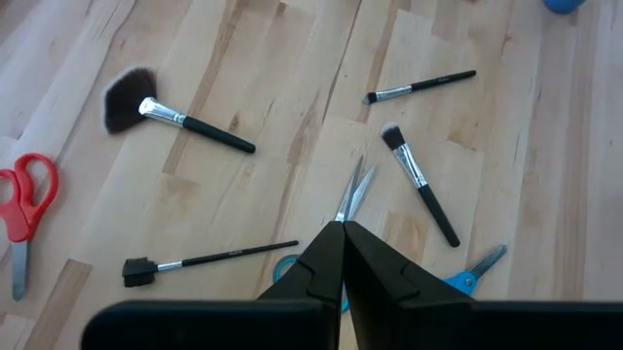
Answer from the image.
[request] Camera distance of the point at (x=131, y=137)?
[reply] Around 299 millimetres.
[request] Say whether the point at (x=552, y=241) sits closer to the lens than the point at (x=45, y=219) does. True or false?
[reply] False.
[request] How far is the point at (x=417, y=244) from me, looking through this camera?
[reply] Around 305 millimetres.
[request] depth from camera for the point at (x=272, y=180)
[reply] Around 305 millimetres.
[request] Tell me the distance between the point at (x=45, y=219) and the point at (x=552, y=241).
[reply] Around 485 millimetres.
